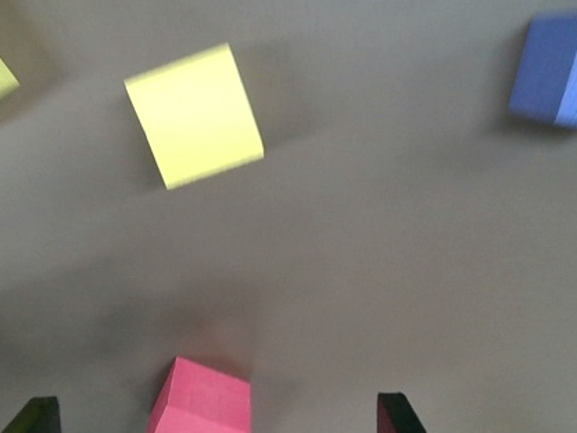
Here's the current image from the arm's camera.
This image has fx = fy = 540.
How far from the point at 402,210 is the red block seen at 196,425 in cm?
approximately 20cm

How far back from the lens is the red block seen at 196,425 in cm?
approximately 35cm

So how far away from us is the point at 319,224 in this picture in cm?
approximately 38cm

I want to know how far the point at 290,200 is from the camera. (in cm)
approximately 37cm

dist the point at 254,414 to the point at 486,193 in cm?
approximately 24cm

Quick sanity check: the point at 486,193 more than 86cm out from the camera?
nope

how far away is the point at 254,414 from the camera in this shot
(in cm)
approximately 43cm

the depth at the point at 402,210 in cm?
approximately 38cm

